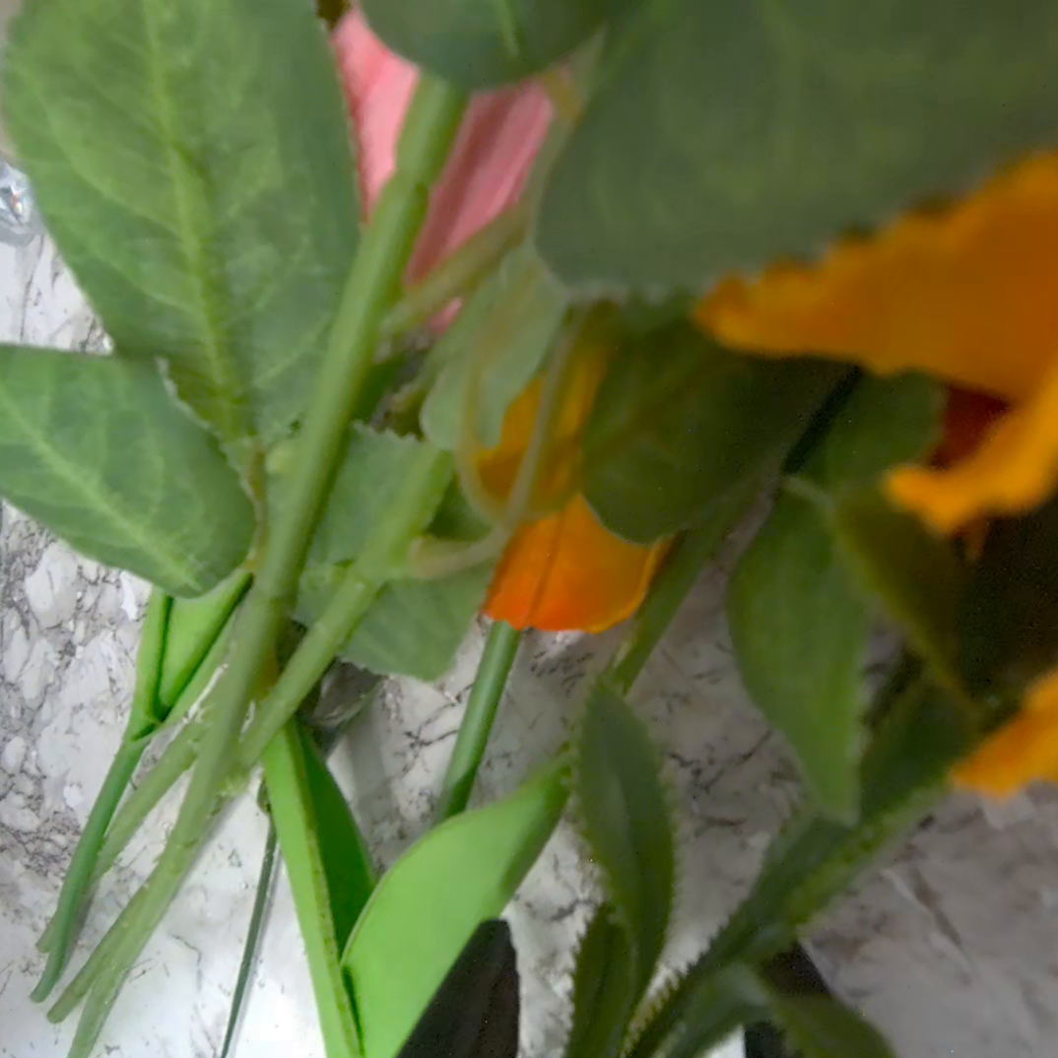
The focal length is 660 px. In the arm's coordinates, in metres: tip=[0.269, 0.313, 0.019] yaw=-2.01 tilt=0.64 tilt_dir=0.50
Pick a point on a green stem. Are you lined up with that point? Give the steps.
Green stem: pixel (498, 650)
Going straight down, the gripper lands at: (616, 963)
Gap right in the image ≈ -0.018 m
Gap up in the image ≈ 0.041 m
Image right, in the arm's axes = (cos(yaw), sin(yaw)) = (cos(-2.01), sin(-2.01)) = (-0.425, -0.905)
Image up, in the arm's axes = (-sin(yaw), cos(yaw)) = (0.905, -0.425)
Move = gap right · image right + gap up · image up = -0.018 · (-0.425, -0.905) + 0.041 · (0.905, -0.425) = (0.045, -0.001) m
New position = tip + move = (0.269, 0.313) + (0.045, -0.001) = (0.314, 0.312) m
Distance to move = √(0.045² + (-0.001)²) = 0.045 m
Lined up (within 0.02 m)? 0.045 ≥ 0.02, so no
